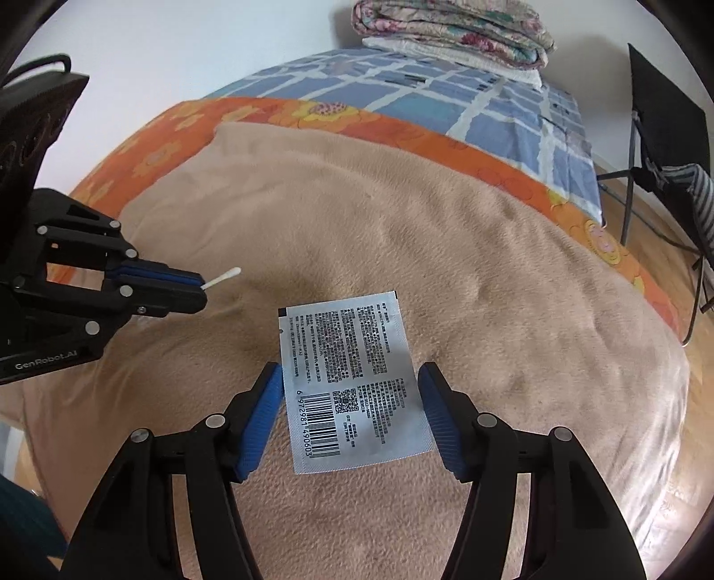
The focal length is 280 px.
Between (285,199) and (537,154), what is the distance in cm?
38.1

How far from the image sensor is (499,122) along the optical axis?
35.9 cm

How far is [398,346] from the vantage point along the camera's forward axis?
0.396 ft

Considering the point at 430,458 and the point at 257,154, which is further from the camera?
the point at 257,154

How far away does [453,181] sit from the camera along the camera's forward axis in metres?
0.207

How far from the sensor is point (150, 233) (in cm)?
20.1

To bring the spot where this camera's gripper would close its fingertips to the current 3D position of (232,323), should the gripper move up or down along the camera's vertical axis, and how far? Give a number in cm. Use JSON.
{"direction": "up", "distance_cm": 2.0}

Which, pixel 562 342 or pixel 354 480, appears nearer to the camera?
pixel 354 480

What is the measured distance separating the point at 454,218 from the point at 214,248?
0.590 feet

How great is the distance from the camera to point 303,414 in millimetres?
109

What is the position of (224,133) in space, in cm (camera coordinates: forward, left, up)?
(27.7, 16.2, 20.6)

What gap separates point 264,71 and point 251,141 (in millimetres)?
693

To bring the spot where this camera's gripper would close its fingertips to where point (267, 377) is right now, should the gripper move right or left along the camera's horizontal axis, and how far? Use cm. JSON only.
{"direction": "left", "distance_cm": 3.4}

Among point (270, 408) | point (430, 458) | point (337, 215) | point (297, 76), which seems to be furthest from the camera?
point (297, 76)

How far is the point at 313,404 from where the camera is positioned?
110 millimetres

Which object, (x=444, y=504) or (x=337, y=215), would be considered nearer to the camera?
(x=444, y=504)

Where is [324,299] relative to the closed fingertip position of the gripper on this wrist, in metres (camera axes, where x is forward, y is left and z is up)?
(0.032, 0.017, 0.035)

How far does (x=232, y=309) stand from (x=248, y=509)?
0.119 meters

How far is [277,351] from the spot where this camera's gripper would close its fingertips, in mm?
46

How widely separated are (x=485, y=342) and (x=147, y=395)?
0.213m

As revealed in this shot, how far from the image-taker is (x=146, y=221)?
211 mm

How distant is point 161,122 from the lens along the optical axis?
1.446 ft

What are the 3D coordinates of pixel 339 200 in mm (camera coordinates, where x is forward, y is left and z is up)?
(199, 9, 73)

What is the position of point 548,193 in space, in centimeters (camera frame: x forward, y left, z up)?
(23.8, -22.4, 11.7)

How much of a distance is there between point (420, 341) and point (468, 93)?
0.602 meters

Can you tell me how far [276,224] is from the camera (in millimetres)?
190

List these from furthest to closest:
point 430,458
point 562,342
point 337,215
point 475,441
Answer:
1. point 337,215
2. point 562,342
3. point 430,458
4. point 475,441
